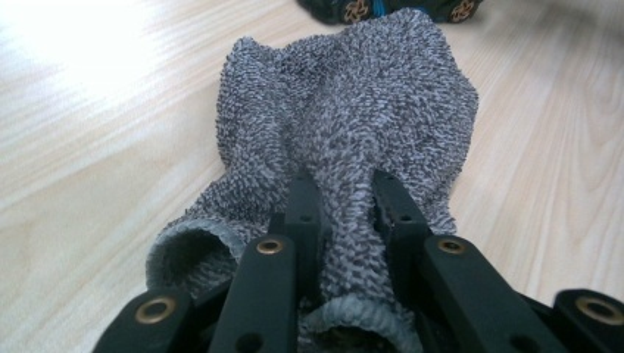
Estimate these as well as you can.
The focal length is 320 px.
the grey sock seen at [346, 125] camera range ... 9 cm.
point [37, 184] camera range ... 13 cm.
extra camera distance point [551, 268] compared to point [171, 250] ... 6 cm.
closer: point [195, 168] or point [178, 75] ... Point [195, 168].
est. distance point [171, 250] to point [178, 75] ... 12 cm.
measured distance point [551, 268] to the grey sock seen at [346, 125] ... 13 cm.
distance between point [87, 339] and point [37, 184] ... 7 cm.
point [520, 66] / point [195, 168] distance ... 24 cm.
